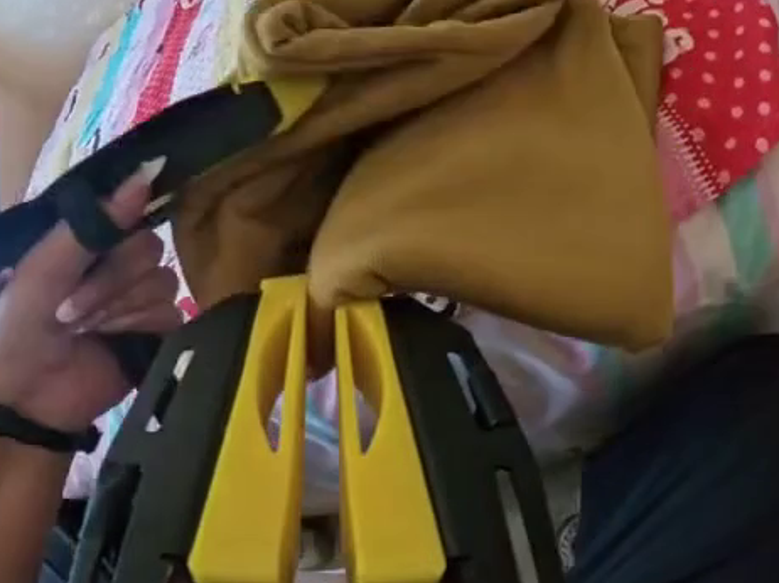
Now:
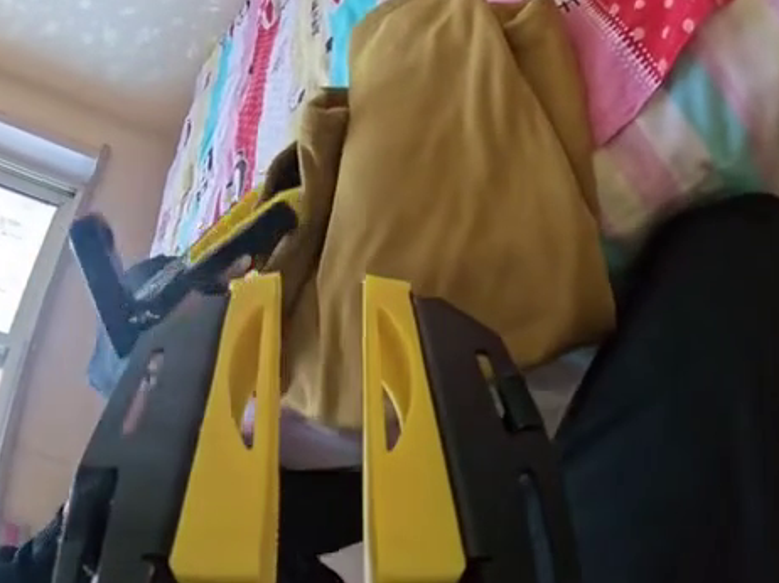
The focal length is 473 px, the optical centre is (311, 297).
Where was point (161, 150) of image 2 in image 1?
[36, 120]
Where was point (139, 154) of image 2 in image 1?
[14, 119]
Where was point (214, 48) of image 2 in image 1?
[119, 18]
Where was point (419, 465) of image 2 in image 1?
moved
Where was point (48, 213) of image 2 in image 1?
out of view
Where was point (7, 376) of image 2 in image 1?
out of view
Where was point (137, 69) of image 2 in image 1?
[30, 25]
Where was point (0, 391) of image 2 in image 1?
out of view
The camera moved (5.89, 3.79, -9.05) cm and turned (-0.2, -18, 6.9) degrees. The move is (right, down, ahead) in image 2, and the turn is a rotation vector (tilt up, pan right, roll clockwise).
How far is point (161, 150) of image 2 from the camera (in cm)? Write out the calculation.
In image 1: (36, 120)
Lens distortion: too large to triangulate
Depth by eye ~ 207.9 cm
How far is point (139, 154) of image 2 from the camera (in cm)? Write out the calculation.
In image 1: (14, 119)
Lens distortion: too large to triangulate
Depth by eye ~ 201.3 cm
